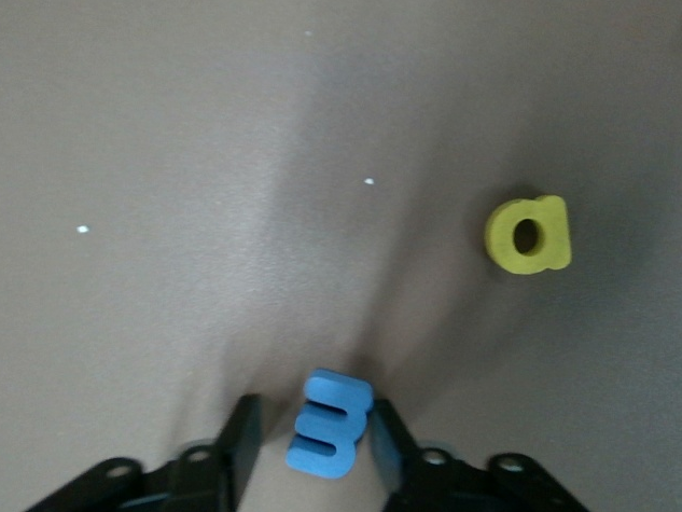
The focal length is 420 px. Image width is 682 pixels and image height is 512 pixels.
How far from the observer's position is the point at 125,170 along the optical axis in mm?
147

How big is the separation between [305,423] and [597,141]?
13.7cm

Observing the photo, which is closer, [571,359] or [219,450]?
[219,450]

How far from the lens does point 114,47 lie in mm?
143

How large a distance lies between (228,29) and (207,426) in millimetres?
141

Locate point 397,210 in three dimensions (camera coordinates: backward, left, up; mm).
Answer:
(-143, -19, 15)

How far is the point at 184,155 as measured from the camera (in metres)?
0.145

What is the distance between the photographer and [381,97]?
0.139 metres

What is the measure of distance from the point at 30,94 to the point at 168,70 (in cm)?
5.1

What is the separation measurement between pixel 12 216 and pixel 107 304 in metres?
0.047

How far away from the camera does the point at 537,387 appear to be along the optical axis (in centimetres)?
14.6

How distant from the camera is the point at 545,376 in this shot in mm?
145

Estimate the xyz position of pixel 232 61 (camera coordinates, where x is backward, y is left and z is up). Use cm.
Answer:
(-14.1, 3.7, 6.5)

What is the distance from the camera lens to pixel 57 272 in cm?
15.3

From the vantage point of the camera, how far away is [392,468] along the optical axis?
0.113 m

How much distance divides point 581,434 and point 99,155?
0.198 m

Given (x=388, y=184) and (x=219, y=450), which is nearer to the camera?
(x=219, y=450)

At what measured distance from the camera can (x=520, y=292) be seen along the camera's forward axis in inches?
5.62

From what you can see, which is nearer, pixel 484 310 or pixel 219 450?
pixel 219 450

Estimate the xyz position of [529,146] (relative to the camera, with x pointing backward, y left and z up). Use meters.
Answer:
(-0.138, -0.062, 0.036)

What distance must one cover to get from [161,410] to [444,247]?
0.121 m
